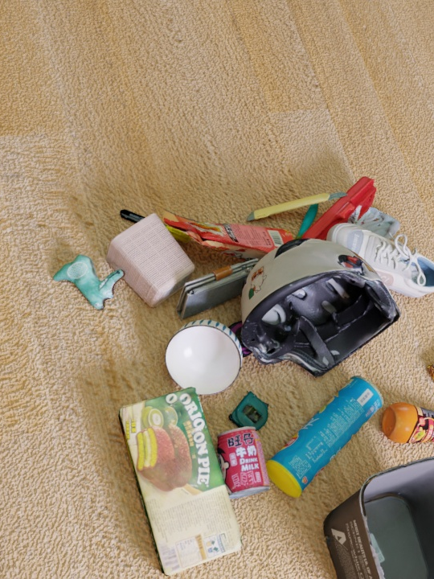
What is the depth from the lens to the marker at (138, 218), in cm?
123.5
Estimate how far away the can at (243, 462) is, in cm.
109.6
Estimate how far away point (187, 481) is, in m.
1.015
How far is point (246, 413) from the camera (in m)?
1.139
